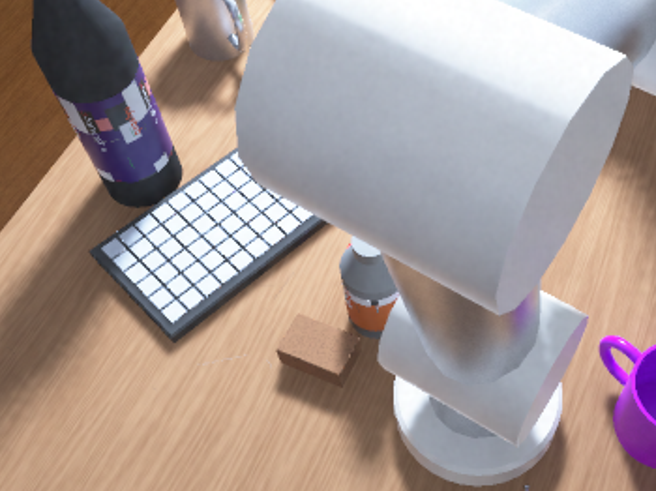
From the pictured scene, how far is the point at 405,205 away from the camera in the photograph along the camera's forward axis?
291 mm

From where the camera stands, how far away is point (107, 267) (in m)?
0.814

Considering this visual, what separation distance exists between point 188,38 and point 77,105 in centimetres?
25.1

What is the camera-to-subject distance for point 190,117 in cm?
92.5

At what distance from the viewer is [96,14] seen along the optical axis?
70.2 centimetres

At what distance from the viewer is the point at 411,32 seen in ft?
0.950

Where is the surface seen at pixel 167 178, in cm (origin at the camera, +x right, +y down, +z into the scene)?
(-15.4, -6.4, 85.3)

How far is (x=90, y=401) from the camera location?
75.6 cm

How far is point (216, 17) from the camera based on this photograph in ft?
3.007

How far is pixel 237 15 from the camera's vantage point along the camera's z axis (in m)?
0.883

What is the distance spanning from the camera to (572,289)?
0.762 meters

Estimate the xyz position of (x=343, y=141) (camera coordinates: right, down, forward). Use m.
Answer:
(0.006, -0.036, 0.296)

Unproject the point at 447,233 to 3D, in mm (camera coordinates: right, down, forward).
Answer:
(41, -4, 286)
